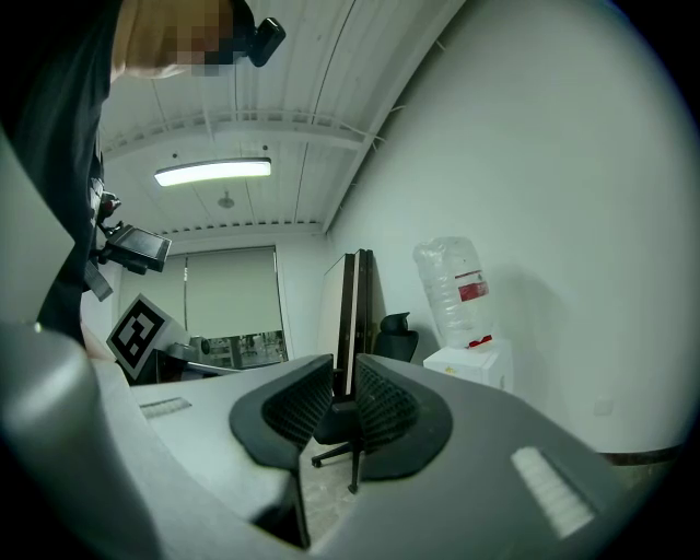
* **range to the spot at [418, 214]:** 1.16 m
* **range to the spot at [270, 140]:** 1.20 m
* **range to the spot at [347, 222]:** 2.33 m
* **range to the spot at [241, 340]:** 2.32 m
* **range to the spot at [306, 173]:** 1.87 m
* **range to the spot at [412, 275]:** 1.28 m
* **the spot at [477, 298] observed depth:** 0.51 m
